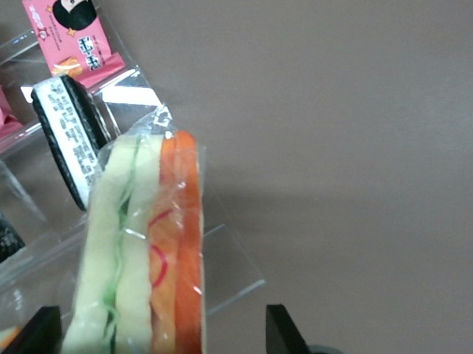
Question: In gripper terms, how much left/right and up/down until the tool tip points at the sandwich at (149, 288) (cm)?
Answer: Slide 0.5 centimetres left and 1.7 centimetres up.

